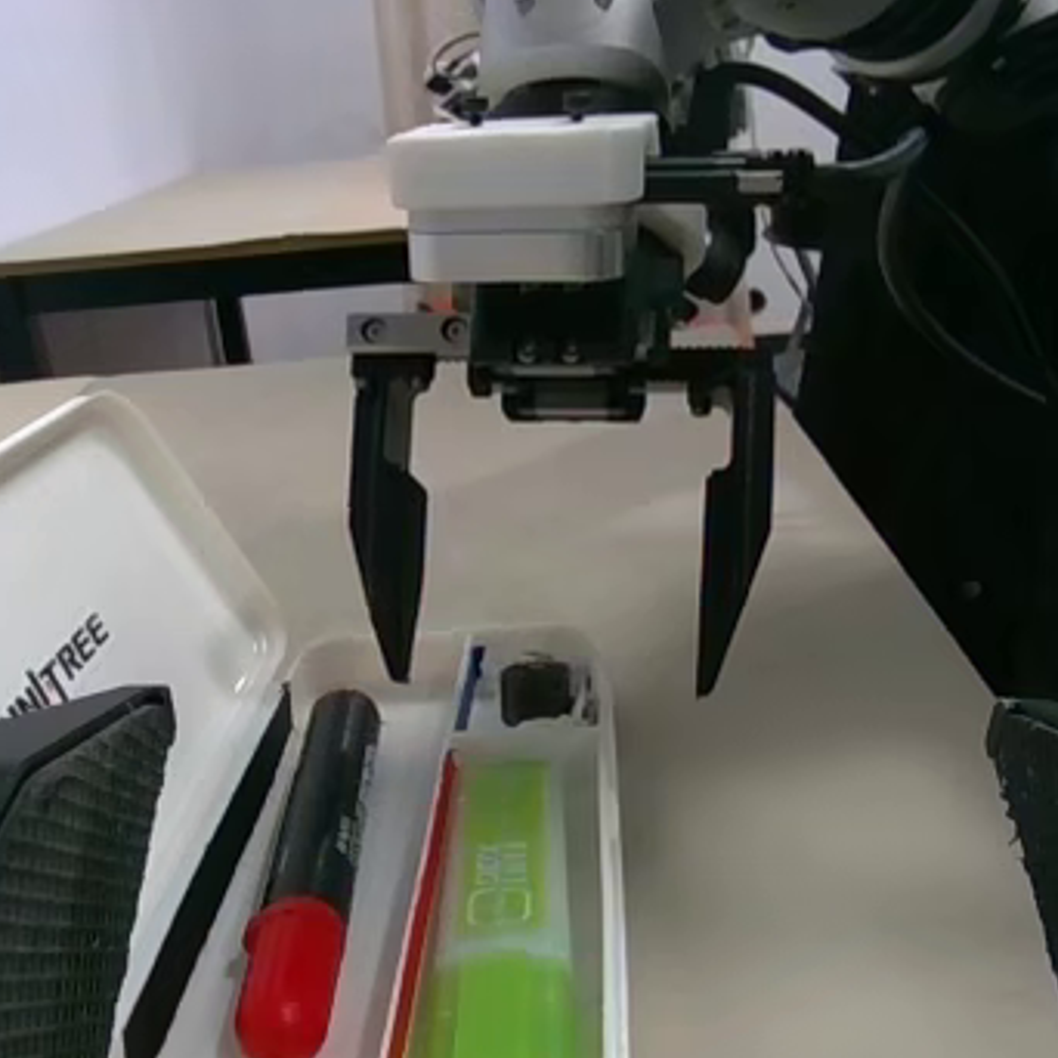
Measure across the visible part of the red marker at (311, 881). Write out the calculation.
Real size ~ 1.6 cm
Edge pixels: (271, 874), (350, 888)
Size in the image = sqrt((350 - 271)**2 + (888 - 874)**2) = 80 px
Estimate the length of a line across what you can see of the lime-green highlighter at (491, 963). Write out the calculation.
Real size ~ 2.6 cm
Edge pixels: (431, 963), (570, 963)
Size in the image = 570 - 431 = 139 px
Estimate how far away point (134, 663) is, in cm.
28.6
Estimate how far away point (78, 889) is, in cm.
8.1
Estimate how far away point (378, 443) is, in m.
0.288
